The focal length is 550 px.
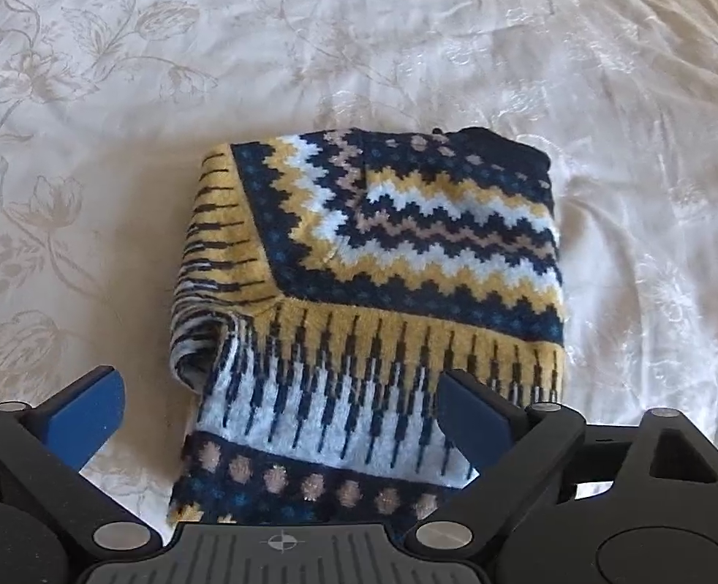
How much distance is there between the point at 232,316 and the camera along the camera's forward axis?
9.82 inches

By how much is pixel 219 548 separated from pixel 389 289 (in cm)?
22.9

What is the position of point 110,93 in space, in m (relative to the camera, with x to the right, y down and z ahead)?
(-0.176, -0.143, 0.345)

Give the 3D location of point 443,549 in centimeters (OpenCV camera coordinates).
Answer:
(1.2, 3.3, 6.4)

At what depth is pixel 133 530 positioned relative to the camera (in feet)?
0.202

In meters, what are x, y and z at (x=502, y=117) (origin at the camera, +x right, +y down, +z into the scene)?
(0.122, -0.142, 0.427)

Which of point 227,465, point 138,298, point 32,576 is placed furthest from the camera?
point 138,298

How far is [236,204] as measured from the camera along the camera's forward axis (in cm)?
29.2

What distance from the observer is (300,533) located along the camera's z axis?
0.213 ft

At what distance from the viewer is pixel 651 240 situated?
0.406 metres

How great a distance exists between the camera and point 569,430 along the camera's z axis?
88mm

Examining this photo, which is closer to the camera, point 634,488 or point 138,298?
point 634,488

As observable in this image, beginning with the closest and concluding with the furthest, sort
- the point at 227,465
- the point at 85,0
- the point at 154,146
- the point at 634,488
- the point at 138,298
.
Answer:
the point at 634,488
the point at 227,465
the point at 138,298
the point at 154,146
the point at 85,0

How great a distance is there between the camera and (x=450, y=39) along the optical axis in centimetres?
47.1

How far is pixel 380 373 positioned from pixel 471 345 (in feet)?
0.172

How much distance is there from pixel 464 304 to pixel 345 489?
0.375 ft

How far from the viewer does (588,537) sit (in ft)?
0.209

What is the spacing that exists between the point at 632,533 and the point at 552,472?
19 mm

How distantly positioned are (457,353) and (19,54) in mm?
391

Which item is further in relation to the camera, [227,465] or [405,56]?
[405,56]

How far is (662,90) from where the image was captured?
0.495m

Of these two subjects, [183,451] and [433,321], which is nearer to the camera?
[183,451]

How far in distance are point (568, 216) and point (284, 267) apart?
0.228 m
